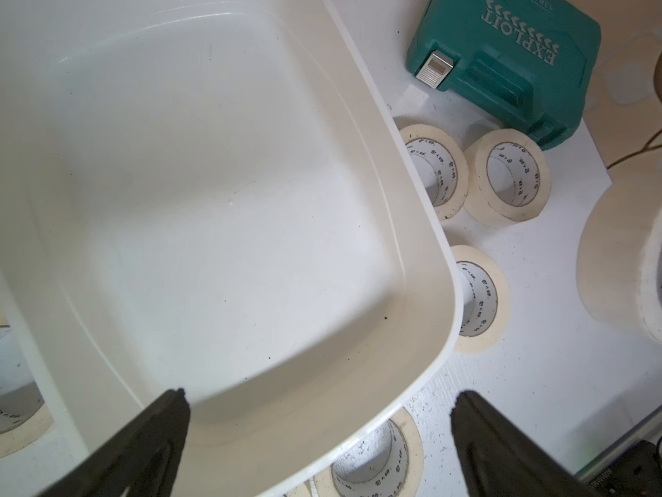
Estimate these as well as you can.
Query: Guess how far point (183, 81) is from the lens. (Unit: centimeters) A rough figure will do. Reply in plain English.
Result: Point (183, 81) has a depth from the camera of 31cm.
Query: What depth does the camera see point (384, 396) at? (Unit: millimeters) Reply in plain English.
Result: Along the camera's viewing axis, point (384, 396) is 233mm out.
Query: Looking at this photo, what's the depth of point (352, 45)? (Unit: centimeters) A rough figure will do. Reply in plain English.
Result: The range from the camera to point (352, 45) is 27cm.
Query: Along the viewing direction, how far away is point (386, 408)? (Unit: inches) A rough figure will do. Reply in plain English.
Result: In camera coordinates, point (386, 408) has a depth of 9in.
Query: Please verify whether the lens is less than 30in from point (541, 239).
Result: Yes.
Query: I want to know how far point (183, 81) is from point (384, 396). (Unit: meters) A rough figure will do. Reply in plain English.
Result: As the crow flies, point (183, 81) to point (384, 396) is 0.37m.
